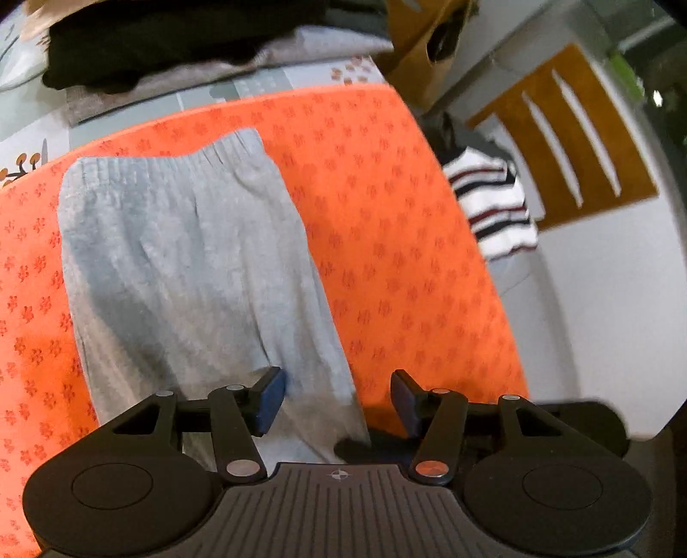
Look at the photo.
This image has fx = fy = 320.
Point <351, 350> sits 21.5 cm from the camera.
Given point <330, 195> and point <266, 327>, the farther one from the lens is point <330, 195>.
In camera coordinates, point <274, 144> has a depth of 21.7 cm.
